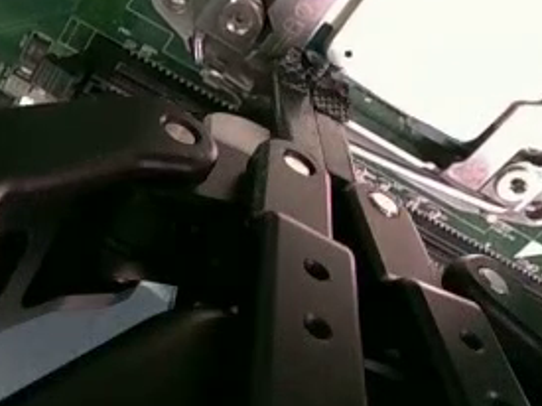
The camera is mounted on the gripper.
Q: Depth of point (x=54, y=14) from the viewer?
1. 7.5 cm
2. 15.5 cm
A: 2
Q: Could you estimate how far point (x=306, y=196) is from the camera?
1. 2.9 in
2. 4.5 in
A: 2
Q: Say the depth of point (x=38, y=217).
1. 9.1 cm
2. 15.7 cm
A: 1
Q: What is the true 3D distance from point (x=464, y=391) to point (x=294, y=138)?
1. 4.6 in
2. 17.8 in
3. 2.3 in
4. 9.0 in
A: 3
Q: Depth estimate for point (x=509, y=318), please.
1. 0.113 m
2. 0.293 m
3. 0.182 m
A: 1
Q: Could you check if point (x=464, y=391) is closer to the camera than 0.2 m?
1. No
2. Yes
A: 2
